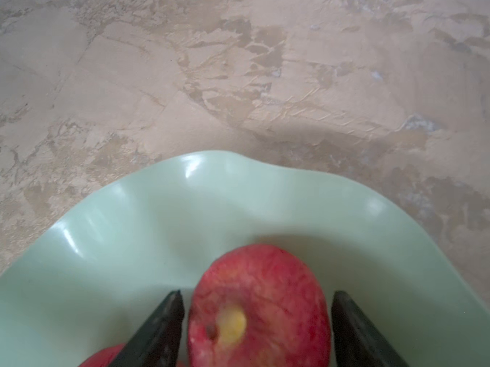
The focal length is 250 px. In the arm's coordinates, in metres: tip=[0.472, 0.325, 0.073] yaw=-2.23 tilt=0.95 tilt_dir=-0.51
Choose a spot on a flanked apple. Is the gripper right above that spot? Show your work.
Flanked apple: at (257, 316)
Going straight down, the gripper lands at: (254, 309)
Gap right in the picture ~ 0.005 m
Gap up in the picture ~ -0.001 m
Picture right, in the arm's axes = (cos(yaw), sin(yaw)) = (cos(-2.23), sin(-2.23)) = (-0.612, -0.790)
Picture up, in the arm's axes = (-sin(yaw), cos(yaw)) = (0.790, -0.612)
Move = gap right * picture right + gap up * picture up = 0.005 * (-0.612, -0.790) + (-0.001) * (0.790, -0.612) = (-0.004, -0.003) m
New position = tip + move = (0.472, 0.325) + (-0.004, -0.003) = (0.468, 0.322) m
Distance to move = sqrt((-0.004)**2 + (-0.003)**2) = 0.005 m
Lined up (within 0.02 m)? 0.005 < 0.02, so yes
